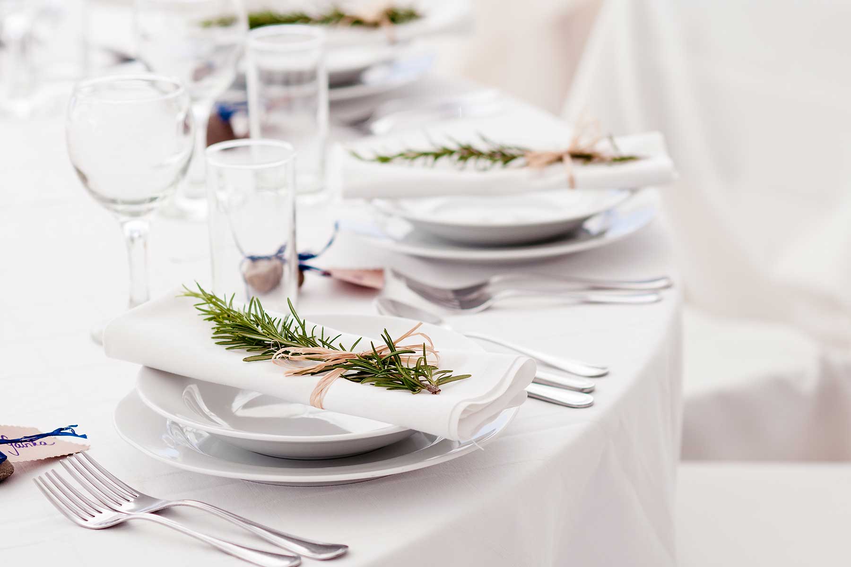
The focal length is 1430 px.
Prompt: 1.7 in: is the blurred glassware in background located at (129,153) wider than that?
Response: yep

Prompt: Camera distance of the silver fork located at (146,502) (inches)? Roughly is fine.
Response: 33 in

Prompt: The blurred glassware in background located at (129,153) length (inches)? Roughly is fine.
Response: 7 in

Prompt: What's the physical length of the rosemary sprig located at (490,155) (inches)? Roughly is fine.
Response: 10 in

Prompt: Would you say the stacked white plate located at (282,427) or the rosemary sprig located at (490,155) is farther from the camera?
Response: the rosemary sprig

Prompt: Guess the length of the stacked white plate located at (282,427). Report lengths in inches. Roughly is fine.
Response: 9 in

